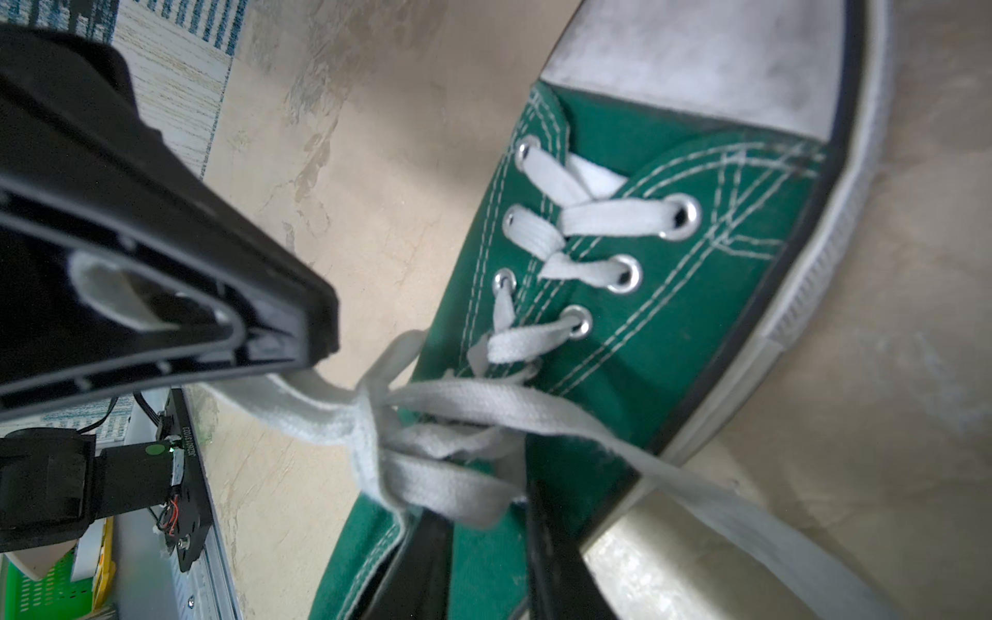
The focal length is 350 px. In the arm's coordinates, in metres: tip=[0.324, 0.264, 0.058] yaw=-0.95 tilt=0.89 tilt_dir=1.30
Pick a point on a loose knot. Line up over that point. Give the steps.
Loose knot: at (367, 423)
Where the gripper would land: (506, 496)
Offset right in the image: about -0.008 m
Offset up in the image: about 0.023 m
Image right, in the arm's axes = (cos(yaw), sin(yaw)) = (cos(-0.95), sin(-0.95)) = (0.582, -0.813)
Image up, in the arm's axes = (-sin(yaw), cos(yaw)) = (0.813, 0.582)
Move = offset right * image right + offset up * image up = -0.008 * (0.582, -0.813) + 0.023 * (0.813, 0.582) = (0.014, 0.020) m
Target = tip + move = (0.324, 0.264) + (0.014, 0.020) = (0.338, 0.284) m
Length of the move = sqrt(0.014^2 + 0.020^2) = 0.024 m
Lined up before moving (within 0.02 m)? 0.024 >= 0.02, so no
